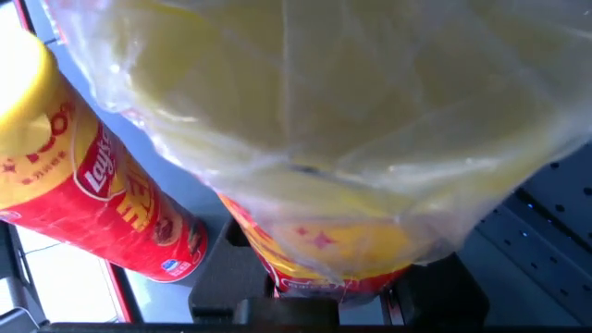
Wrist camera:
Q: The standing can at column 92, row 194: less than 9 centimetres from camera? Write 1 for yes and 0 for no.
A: 0
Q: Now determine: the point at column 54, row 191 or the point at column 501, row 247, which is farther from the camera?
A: The point at column 501, row 247.
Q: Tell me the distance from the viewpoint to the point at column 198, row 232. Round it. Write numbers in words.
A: Twenty-seven centimetres.
